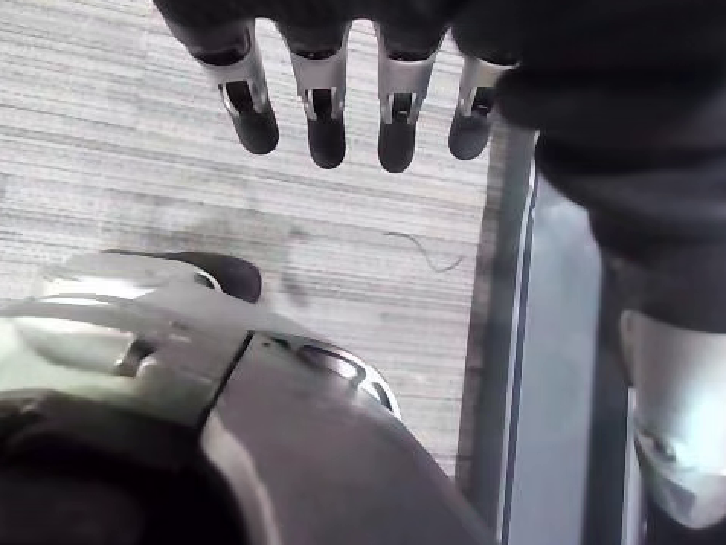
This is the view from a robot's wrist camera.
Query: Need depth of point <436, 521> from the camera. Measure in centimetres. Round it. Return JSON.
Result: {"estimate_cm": 11}
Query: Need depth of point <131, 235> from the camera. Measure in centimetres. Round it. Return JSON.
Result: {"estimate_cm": 56}
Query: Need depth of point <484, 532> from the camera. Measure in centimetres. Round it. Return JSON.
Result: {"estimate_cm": 13}
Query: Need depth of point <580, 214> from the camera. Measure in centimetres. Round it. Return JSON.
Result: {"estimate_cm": 52}
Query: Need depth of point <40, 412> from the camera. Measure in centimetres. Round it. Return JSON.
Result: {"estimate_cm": 11}
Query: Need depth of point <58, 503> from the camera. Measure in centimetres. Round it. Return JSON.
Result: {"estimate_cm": 9}
